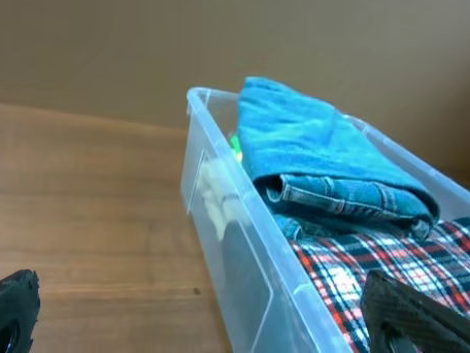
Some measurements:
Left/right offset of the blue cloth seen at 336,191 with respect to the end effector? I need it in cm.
11.3 cm to the right
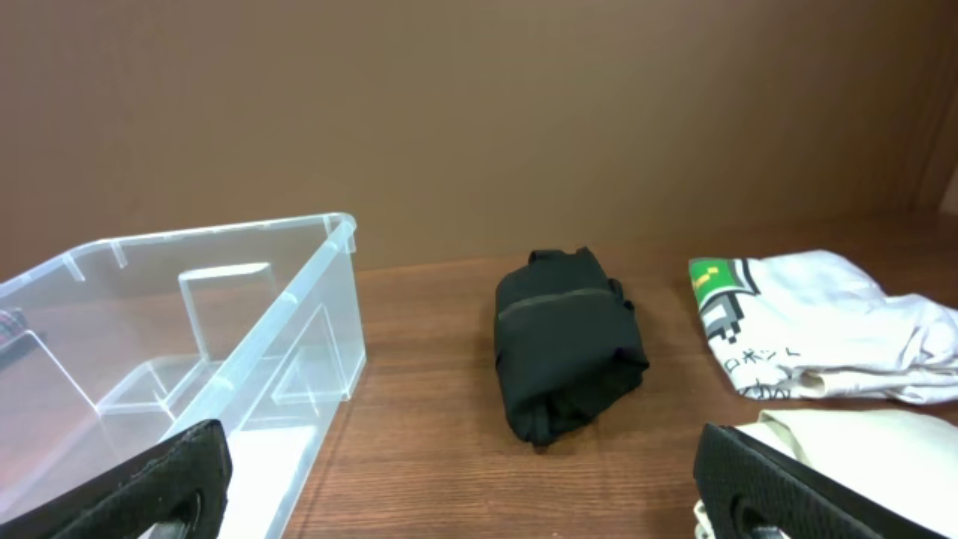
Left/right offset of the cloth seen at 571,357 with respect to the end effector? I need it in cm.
6.2 cm to the right
